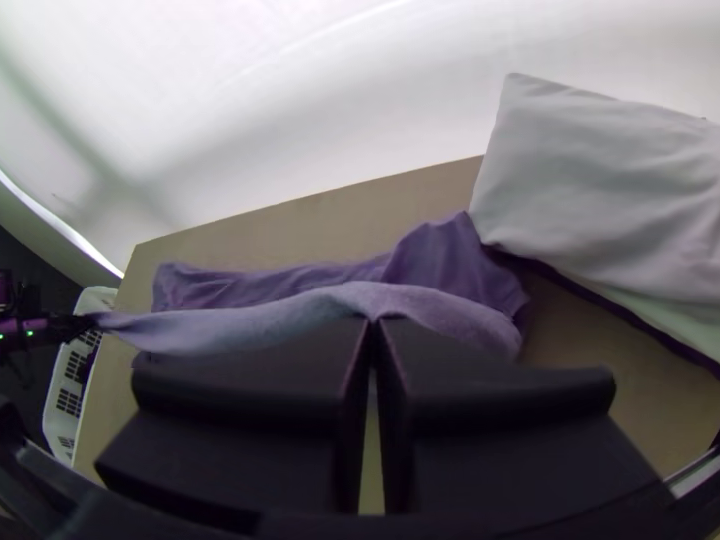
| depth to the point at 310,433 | 4.0 cm |
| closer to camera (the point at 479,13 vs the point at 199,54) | the point at 479,13 |
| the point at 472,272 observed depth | 27.3 cm |
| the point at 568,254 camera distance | 21.9 cm |
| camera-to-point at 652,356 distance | 21.8 cm |
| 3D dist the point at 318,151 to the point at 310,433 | 52.3 cm |
